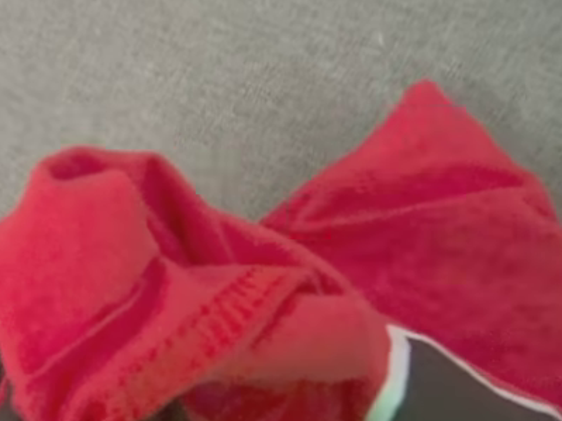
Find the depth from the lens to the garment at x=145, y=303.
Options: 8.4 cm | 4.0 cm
8.4 cm
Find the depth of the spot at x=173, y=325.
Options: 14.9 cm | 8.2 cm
8.2 cm
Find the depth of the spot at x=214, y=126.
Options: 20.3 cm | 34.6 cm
20.3 cm
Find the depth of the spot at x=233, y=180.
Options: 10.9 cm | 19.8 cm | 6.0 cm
19.8 cm
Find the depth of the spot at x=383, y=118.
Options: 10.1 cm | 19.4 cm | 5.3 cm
19.4 cm
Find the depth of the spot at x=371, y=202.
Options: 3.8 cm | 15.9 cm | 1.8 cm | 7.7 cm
15.9 cm
